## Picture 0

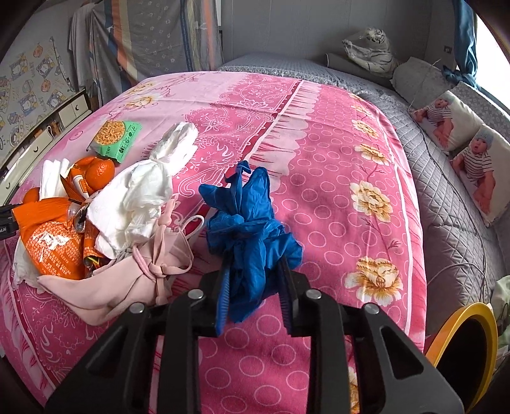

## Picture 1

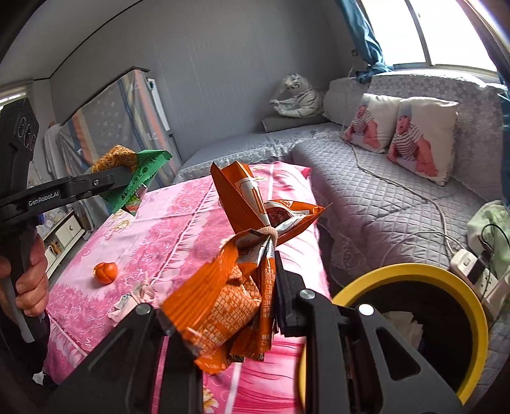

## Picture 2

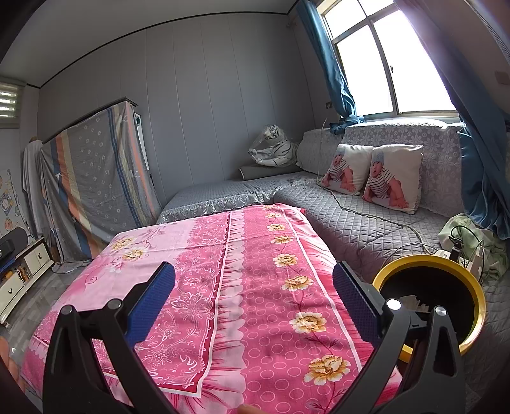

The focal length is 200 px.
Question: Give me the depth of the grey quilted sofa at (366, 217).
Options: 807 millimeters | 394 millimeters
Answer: 807 millimeters

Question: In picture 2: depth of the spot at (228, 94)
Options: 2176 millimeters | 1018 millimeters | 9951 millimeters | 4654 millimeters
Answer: 2176 millimeters

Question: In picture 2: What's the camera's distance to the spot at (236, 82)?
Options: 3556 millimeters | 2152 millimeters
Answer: 2152 millimeters

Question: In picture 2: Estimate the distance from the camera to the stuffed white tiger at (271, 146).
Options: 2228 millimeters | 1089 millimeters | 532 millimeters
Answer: 2228 millimeters

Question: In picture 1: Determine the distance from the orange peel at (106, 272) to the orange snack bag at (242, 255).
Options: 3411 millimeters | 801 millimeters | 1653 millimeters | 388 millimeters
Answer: 388 millimeters

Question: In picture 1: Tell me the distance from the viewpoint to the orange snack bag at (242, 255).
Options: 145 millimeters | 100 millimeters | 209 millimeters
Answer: 100 millimeters

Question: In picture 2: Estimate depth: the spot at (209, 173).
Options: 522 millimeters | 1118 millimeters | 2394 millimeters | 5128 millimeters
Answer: 2394 millimeters

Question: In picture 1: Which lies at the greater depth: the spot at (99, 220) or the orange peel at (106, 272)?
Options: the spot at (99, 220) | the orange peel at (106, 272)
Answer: the spot at (99, 220)

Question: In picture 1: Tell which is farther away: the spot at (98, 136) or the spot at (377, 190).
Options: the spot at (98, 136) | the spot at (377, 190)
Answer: the spot at (98, 136)

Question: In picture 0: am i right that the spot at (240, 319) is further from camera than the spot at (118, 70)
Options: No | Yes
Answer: No

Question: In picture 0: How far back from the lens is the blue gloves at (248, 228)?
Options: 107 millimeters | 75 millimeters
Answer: 107 millimeters

